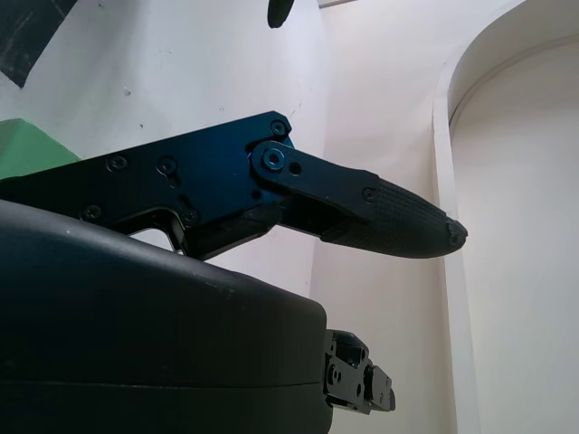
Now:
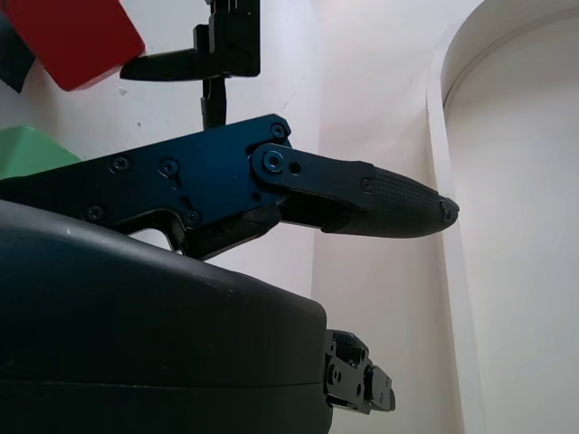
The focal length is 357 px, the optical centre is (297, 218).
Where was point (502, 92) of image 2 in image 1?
[508, 113]
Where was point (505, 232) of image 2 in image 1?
[507, 253]
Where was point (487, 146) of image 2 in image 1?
[491, 165]
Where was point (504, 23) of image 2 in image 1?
[512, 44]
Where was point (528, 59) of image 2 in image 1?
[536, 81]
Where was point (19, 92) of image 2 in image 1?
[21, 87]
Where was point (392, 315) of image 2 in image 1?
[389, 331]
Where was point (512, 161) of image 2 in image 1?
[516, 181]
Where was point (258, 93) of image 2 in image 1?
[264, 102]
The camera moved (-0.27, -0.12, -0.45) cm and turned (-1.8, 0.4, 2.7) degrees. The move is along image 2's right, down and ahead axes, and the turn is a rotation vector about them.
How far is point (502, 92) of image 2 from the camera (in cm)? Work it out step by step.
Same point in image 1: (508, 113)
Lens distortion: small
Corrected for the turn = (508, 113) rotated by (1.8, -0.4, -2.7) degrees = (501, 91)
Shift in x = 501 - 502 = -1 px, too small to triangulate
Depth by eye ≈ 75.2 cm
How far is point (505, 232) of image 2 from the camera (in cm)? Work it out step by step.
Same point in image 1: (507, 253)
Lens distortion: small
Corrected for the turn = (507, 253) rotated by (1.8, -0.4, -2.7) degrees = (504, 232)
Shift in x = 504 - 505 = -1 px, too small to triangulate
Depth by eye ≈ 63.9 cm
